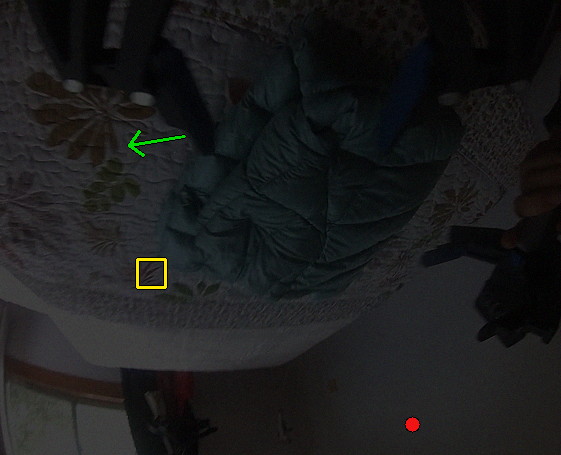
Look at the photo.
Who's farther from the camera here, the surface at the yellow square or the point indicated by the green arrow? the surface at the yellow square
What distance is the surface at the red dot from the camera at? roughly 970 millimeters
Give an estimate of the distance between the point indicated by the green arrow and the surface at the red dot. roughly 1585 millimeters
